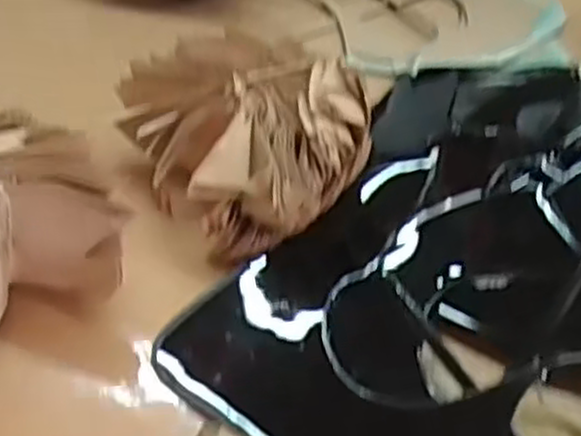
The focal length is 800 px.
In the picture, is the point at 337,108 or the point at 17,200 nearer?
the point at 17,200

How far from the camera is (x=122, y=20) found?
0.655 metres

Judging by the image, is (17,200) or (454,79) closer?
(17,200)

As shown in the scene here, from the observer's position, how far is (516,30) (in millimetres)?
703

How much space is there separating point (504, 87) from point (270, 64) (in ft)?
0.622

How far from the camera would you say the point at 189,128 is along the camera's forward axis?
0.488m

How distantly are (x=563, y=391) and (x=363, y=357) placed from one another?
11.5cm

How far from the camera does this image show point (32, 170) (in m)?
0.415

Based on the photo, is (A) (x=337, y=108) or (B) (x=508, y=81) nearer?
(A) (x=337, y=108)

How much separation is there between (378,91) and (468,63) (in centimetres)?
7.4

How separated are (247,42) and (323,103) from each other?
3.44 inches

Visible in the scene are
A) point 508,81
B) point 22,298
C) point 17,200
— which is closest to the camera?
point 17,200

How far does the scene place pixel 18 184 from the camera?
0.411 metres

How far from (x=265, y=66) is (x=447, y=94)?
156 mm

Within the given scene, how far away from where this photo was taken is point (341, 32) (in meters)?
0.666

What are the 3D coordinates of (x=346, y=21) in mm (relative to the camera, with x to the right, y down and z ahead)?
(47, -166, 674)

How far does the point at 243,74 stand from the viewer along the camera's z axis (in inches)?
19.52

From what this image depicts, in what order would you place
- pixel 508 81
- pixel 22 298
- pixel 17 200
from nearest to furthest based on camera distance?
pixel 17 200, pixel 22 298, pixel 508 81

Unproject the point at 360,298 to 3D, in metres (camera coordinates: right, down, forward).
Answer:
(0.040, 0.046, 0.459)

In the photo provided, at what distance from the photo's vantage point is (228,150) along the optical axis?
467 mm

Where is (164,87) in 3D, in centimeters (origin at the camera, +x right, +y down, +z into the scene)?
(-7.9, -8.2, 49.6)

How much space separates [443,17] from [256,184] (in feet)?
1.069

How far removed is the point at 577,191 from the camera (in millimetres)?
512
